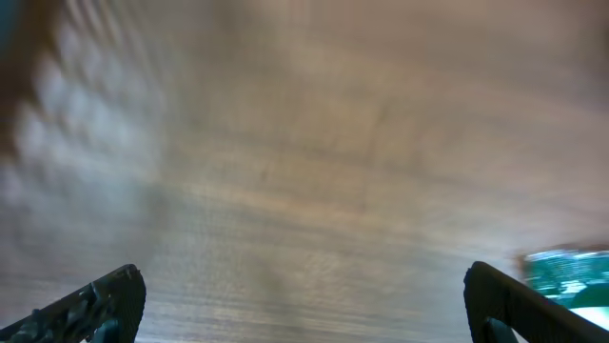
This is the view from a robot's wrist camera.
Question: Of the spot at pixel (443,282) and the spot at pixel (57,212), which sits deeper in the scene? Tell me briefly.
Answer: The spot at pixel (443,282) is further.

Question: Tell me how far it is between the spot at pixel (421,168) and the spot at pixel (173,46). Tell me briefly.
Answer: approx 8.1 inches

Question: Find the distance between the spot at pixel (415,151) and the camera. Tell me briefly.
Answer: 9.5 inches.

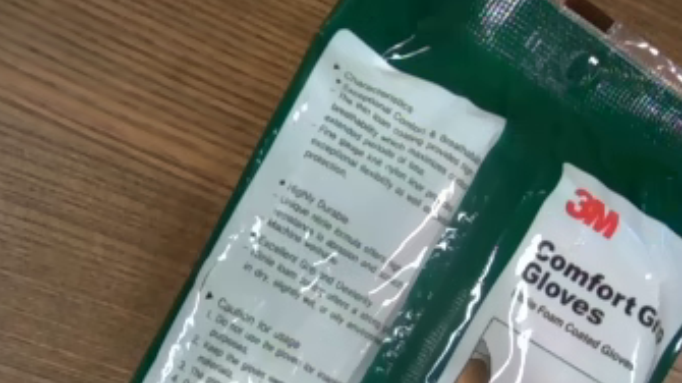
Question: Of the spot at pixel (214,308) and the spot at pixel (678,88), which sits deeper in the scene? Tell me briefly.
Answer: The spot at pixel (678,88) is further.

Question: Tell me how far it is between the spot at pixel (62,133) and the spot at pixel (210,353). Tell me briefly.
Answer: approx 2.7 inches

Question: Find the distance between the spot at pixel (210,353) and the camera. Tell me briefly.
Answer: 6.2 inches.

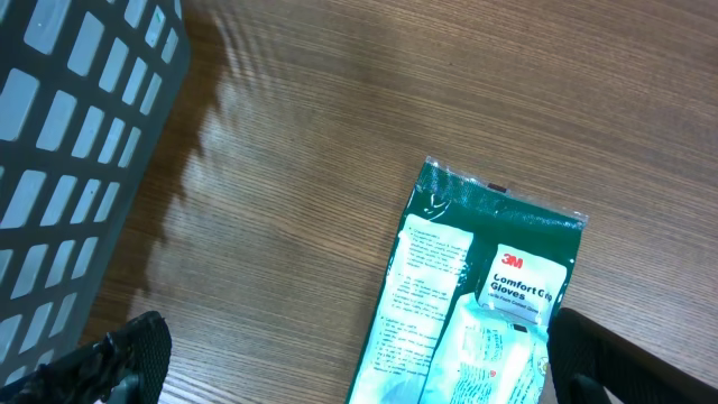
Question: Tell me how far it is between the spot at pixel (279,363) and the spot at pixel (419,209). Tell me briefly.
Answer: approx 6.1 inches

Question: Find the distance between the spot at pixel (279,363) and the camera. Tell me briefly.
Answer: 10.8 inches.

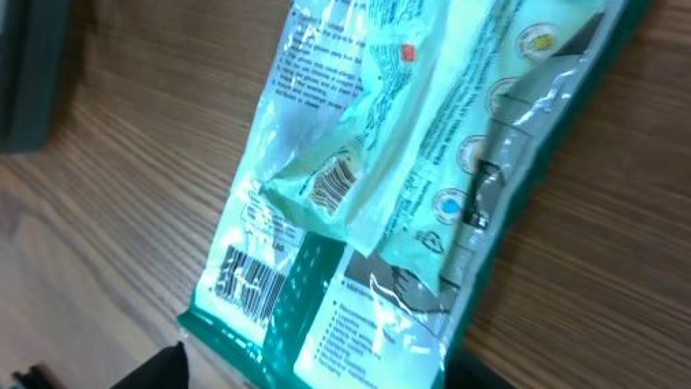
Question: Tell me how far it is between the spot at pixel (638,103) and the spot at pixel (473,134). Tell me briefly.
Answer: approx 2.6 inches

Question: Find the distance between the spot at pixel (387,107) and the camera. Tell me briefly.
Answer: 6.0 inches.

